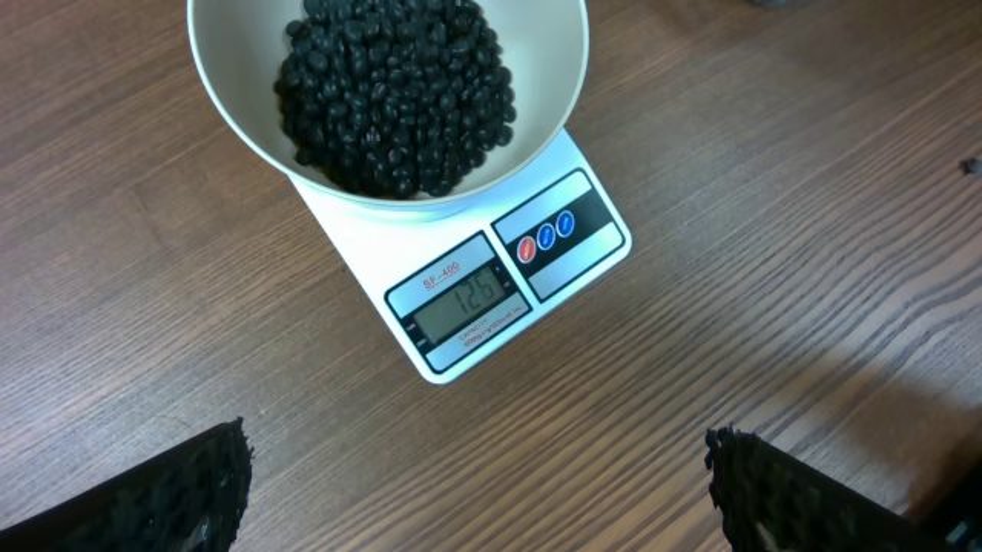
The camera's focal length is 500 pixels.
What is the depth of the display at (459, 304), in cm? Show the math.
Real span: about 5.1 cm
Endpoints: (422, 330), (496, 279)
Apparent span = sqrt((496 - 422)^2 + (330 - 279)^2) = 90 px
Distance from the camera = focal length * real span / apparent span = 500 * 5.1 / 90 = 28.3 cm
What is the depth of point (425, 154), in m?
0.26
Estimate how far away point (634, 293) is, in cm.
32.0
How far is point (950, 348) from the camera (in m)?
0.35
